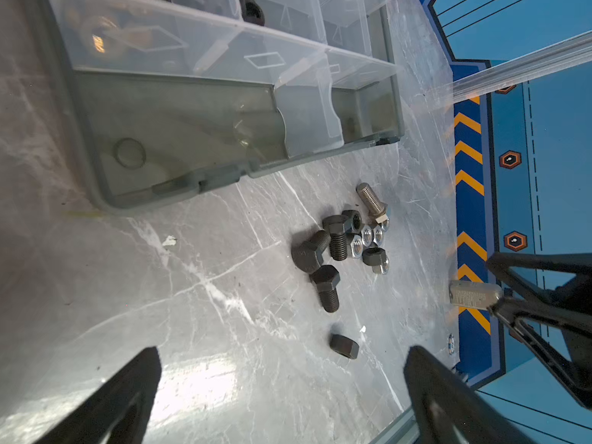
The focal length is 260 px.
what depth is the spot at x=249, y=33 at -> It's about 0.126 meters away.
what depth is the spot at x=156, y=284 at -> It's about 0.143 meters away.
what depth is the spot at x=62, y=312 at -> It's about 0.113 meters away.
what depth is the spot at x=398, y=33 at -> It's about 0.435 meters away.
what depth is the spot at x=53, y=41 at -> It's about 0.077 meters away.
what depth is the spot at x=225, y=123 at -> It's about 0.178 meters away.
